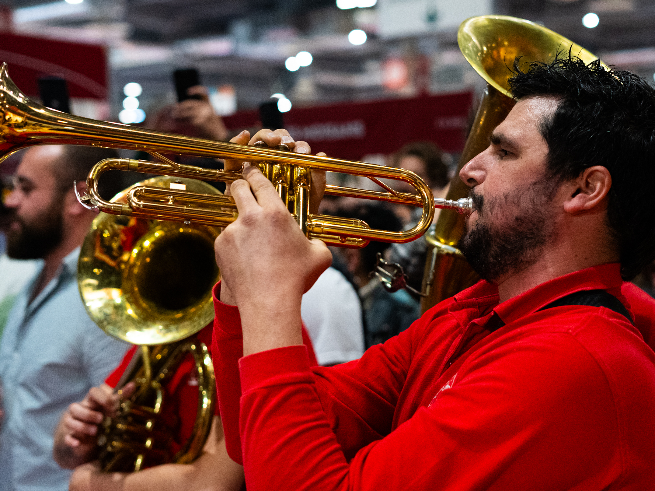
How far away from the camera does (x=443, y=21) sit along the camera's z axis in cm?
578

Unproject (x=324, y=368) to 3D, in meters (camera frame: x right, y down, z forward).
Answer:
(-0.01, 0.31, 1.71)

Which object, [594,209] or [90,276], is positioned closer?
[594,209]

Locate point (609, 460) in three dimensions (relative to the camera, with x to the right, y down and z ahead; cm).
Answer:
(47, 36, 111)

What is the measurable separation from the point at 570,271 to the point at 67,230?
2289mm

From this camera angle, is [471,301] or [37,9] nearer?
[471,301]

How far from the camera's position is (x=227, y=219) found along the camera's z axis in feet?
5.31

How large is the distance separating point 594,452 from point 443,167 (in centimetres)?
365

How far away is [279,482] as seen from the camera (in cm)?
114

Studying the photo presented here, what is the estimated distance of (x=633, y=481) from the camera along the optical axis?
1126 mm

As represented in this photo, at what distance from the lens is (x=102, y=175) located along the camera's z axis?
2812 mm

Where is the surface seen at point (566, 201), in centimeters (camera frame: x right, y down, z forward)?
(50, -9, 141)

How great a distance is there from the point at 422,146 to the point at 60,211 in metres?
2.49

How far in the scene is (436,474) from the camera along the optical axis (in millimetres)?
1113

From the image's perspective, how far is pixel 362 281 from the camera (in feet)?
14.9

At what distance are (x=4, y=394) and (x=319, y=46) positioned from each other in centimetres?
1141

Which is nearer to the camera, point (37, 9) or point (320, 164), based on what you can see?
point (320, 164)

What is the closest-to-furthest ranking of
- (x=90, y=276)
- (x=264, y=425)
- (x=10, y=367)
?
(x=264, y=425)
(x=90, y=276)
(x=10, y=367)

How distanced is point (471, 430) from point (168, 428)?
132 cm

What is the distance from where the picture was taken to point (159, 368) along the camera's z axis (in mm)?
2200

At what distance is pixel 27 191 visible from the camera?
2923mm

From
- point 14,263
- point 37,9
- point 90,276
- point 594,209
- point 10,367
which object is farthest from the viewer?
point 37,9

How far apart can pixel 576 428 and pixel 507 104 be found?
1.11m
